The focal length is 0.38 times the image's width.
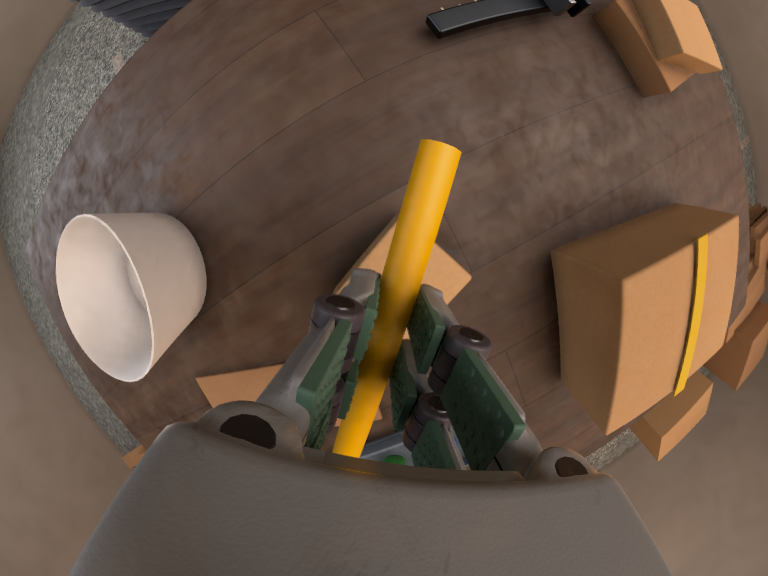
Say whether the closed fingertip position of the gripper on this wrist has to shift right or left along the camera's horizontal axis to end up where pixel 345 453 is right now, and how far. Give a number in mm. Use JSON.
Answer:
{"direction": "left", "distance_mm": 23}

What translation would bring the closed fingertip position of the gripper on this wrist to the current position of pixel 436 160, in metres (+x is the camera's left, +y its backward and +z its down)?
(-0.020, 0.024, -0.073)

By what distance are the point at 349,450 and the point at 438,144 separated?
16.3 cm

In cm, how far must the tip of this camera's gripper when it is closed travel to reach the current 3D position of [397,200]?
20.2

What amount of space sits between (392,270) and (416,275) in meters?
0.010

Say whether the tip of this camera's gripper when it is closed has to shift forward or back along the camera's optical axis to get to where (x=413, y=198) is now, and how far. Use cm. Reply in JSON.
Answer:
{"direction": "back", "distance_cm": 1.7}

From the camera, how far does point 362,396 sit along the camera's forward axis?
138mm

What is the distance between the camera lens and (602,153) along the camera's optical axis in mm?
269

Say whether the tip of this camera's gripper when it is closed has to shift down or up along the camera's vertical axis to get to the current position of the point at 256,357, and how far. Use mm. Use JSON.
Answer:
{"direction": "down", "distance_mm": 68}

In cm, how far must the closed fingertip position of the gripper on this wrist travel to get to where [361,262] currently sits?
14.6

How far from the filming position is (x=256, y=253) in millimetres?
308

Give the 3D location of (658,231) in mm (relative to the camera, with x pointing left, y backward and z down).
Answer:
(-321, -228, -66)

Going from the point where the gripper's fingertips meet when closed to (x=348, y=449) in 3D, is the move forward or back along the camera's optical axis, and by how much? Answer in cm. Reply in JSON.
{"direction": "forward", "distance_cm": 2.3}

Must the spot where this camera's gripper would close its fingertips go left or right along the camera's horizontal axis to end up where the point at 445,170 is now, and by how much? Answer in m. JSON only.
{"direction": "right", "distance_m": 0.023}

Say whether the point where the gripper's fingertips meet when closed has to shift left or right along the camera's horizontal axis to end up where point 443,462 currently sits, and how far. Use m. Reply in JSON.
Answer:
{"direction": "right", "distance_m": 0.017}

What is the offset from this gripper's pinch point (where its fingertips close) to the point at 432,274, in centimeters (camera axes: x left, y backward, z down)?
(-4.4, -13.9, -3.6)

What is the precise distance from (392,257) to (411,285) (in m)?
0.014

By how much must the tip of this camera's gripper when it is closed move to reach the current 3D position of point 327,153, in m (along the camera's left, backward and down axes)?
(0.059, -0.149, -0.163)

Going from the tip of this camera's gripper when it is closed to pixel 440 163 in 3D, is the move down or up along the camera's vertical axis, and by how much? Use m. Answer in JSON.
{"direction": "up", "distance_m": 0.072}

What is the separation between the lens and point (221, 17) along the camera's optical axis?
0.208m
